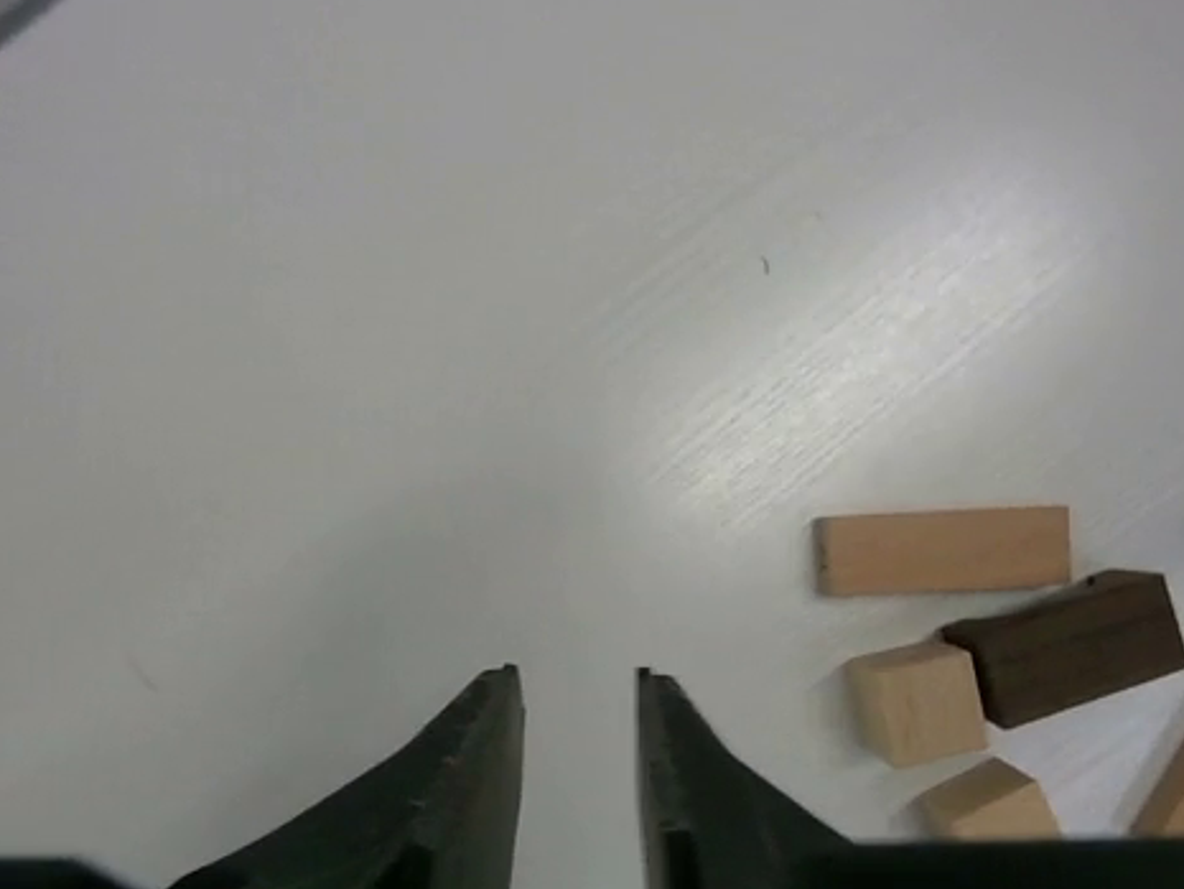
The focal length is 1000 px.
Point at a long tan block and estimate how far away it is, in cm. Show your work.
Pixel: (991, 546)
Edges: (819, 556), (1071, 545)
Span in pixels = sqrt((1071 - 819)^2 + (556 - 545)^2) = 252 px
True span ≈ 7.7 cm
Distance from the camera = focal length * true span / span in pixels = 1000 * 7.7 / 252 = 30.6 cm
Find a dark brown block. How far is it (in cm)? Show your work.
Pixel: (1103, 635)
Edges: (978, 678), (1173, 610)
Span in pixels = sqrt((1173 - 978)^2 + (678 - 610)^2) = 207 px
True span ≈ 6.1 cm
Distance from the camera = focal length * true span / span in pixels = 1000 * 6.1 / 207 = 29.5 cm
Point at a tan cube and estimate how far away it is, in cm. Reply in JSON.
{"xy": [917, 696], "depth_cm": 28.9}
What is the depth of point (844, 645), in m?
0.316
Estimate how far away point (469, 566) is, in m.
0.313
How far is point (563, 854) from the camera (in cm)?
31.9
